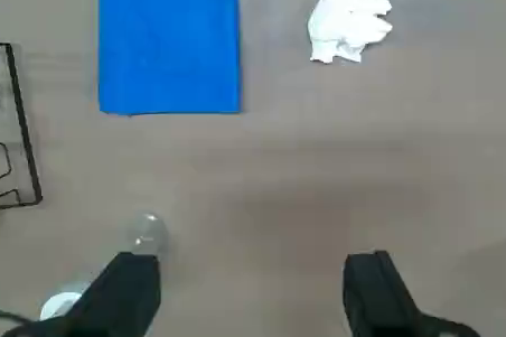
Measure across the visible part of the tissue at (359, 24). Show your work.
Real span ~ 10.5 cm
Endpoints: (308, 24), (390, 24)
Span in pixels = 390 - 308 = 82 px
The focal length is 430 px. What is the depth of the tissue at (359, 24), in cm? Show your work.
Distance from the camera = focal length * real span / span in pixels = 430 * 10.5 / 82 = 55.1 cm
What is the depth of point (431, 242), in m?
0.623
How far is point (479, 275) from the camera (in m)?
0.631
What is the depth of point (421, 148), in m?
0.603
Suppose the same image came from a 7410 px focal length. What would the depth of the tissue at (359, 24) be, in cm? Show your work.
Distance from the camera = focal length * real span / span in pixels = 7410 * 10.5 / 82 = 948.8 cm
